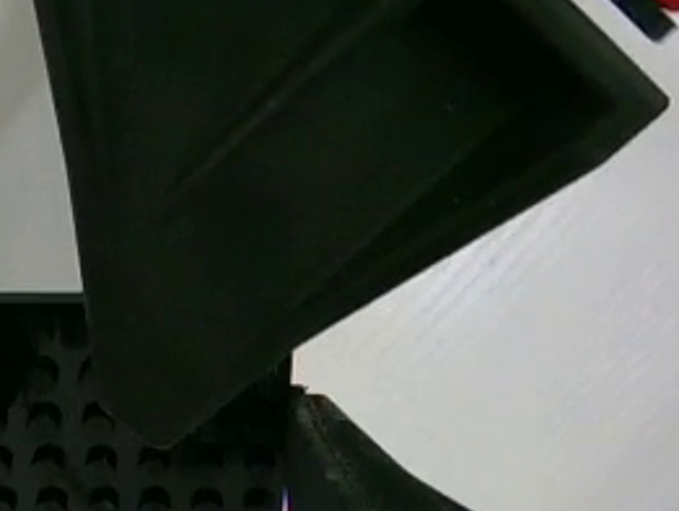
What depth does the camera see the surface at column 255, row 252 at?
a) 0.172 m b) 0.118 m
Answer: b)
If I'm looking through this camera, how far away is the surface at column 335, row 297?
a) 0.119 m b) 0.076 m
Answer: a)
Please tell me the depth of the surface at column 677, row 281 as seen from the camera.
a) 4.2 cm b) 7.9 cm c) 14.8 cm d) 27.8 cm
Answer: d)
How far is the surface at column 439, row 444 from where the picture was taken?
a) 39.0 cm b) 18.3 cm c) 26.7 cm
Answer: c)
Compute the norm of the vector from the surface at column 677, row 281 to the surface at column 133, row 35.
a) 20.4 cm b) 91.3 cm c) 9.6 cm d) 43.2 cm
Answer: a)
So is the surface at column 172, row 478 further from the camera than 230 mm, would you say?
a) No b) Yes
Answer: a)
